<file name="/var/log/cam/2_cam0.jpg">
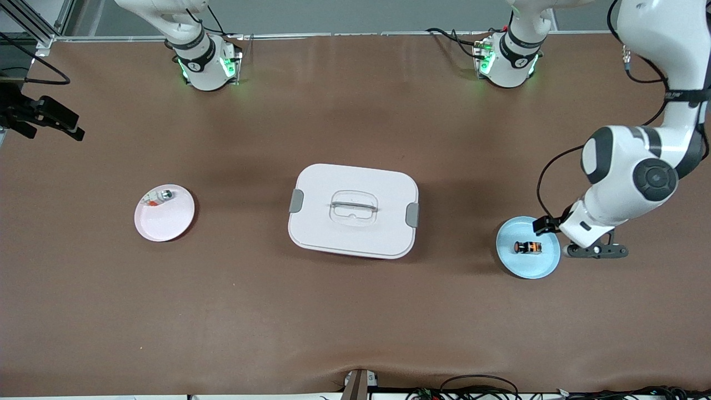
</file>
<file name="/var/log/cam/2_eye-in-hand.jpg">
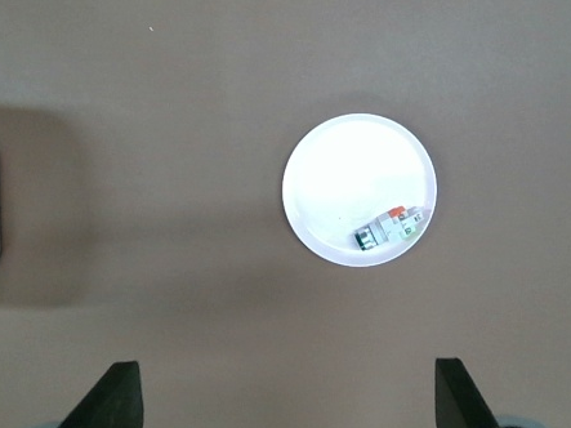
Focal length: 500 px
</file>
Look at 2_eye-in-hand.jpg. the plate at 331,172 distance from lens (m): 0.606
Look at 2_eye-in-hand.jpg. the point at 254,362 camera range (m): 0.662
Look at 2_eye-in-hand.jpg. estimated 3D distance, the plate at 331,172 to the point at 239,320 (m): 0.225
